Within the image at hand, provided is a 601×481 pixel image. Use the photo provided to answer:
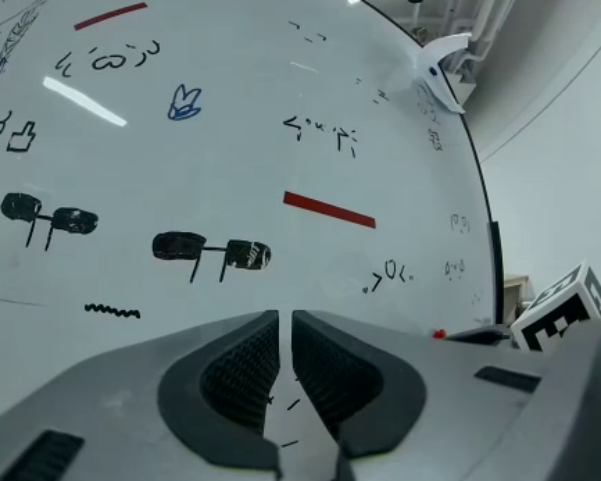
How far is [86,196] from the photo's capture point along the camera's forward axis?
92mm

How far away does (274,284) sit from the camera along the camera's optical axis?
6.04 inches

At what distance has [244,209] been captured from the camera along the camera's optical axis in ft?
0.48

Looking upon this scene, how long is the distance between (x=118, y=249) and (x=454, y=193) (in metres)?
0.47

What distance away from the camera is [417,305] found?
24.0cm

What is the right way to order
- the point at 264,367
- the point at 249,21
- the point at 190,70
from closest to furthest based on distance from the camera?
the point at 264,367 → the point at 190,70 → the point at 249,21

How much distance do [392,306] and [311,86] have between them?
0.25 metres

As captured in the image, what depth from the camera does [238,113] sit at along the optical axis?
14.8 centimetres

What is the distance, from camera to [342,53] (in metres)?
0.23

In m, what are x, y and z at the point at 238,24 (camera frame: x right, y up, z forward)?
(-0.064, 0.237, 0.152)

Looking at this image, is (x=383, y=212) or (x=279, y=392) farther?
(x=383, y=212)

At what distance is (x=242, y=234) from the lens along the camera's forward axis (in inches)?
5.67

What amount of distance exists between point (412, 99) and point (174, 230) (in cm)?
43.1

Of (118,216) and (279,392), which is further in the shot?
(279,392)

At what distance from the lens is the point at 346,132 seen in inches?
8.18

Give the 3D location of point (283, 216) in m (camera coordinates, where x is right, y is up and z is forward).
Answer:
(-0.013, 0.019, 0.162)

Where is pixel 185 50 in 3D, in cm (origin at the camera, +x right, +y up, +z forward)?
(-10.1, 16.8, 12.5)

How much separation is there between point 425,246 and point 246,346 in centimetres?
26.0

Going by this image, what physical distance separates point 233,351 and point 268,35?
292 millimetres

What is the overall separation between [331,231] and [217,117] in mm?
135

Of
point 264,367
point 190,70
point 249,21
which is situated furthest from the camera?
point 249,21

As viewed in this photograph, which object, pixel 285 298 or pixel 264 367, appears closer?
pixel 264 367

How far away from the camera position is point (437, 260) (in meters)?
0.27
